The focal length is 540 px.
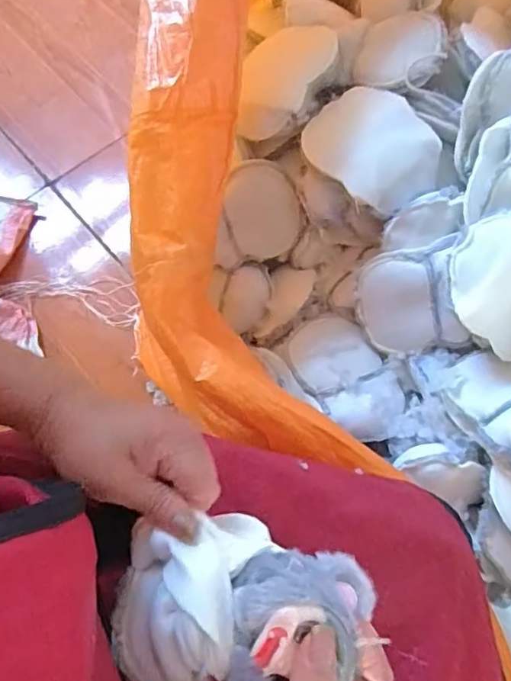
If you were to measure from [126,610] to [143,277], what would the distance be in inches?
12.86

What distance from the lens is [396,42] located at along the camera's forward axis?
2.352ft

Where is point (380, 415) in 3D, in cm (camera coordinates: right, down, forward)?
(15.7, 9.3, 66.9)

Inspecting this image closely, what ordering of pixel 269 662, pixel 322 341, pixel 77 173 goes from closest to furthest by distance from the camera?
pixel 269 662, pixel 322 341, pixel 77 173

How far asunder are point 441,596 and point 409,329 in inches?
13.53

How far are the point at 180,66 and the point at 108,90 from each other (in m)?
0.628

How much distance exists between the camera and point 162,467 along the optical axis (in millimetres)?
328

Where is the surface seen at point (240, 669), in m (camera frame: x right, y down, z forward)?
(-0.008, 0.176, 0.292)

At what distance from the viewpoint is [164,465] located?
328 millimetres

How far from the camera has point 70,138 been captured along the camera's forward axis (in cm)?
108.1

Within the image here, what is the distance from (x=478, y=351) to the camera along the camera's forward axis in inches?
26.49

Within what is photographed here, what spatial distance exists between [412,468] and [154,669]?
0.398 metres

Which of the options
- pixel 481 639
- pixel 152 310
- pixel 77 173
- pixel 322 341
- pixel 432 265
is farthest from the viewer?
pixel 77 173

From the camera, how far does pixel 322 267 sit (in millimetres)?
800

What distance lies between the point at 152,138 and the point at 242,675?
49.1cm

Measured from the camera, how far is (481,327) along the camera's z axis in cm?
58.3

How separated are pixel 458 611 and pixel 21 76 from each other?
1293 mm

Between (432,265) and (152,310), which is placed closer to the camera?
(152,310)

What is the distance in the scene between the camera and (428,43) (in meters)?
0.689

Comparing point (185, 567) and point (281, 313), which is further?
point (281, 313)

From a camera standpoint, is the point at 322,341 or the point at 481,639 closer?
the point at 481,639

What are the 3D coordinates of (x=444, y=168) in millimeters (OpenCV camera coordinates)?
(250, -229, 703)

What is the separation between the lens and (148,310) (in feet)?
1.868
